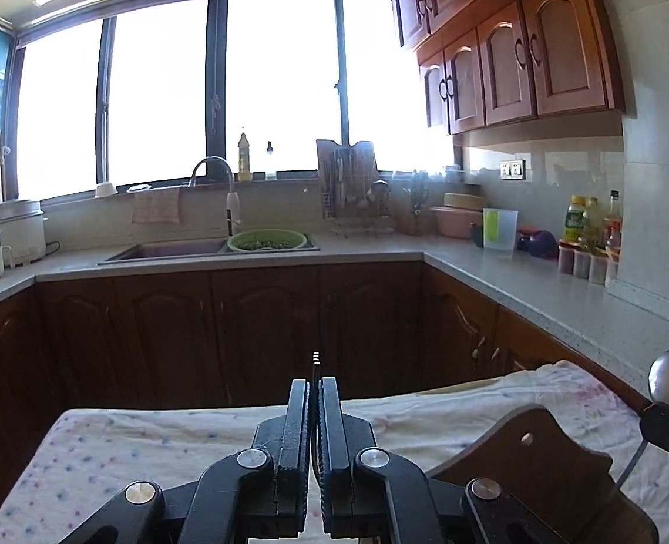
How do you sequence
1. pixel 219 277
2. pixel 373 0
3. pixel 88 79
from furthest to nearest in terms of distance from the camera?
pixel 373 0
pixel 88 79
pixel 219 277

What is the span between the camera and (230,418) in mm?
393

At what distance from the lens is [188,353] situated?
1.158 metres

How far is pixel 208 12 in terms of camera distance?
60.08 inches

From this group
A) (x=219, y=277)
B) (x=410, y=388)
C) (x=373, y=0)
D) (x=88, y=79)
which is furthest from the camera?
(x=373, y=0)

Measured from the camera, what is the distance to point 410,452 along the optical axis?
13.46 inches

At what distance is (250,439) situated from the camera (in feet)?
1.189

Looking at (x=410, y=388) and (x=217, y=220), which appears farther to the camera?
(x=217, y=220)

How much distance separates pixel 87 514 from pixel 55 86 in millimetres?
2259

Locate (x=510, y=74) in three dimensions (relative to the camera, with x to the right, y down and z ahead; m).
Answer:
(0.590, -0.661, 0.975)

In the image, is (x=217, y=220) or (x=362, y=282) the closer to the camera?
(x=362, y=282)

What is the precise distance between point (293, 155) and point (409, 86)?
0.741m

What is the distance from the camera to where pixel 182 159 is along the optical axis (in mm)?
1701

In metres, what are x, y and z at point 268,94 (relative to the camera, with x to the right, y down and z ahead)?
(-0.327, -0.925, 1.700)

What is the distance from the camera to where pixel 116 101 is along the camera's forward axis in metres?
1.560

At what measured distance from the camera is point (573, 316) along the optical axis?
582 mm

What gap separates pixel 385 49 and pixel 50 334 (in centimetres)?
212.0

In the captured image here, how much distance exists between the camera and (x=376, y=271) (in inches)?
47.30

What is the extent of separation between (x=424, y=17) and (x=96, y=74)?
5.615 feet

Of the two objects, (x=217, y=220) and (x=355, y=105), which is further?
(x=355, y=105)

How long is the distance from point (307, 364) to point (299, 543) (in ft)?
3.327

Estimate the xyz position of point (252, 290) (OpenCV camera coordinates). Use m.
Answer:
(-0.265, 0.058, 1.150)

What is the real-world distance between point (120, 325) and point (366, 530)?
4.202ft
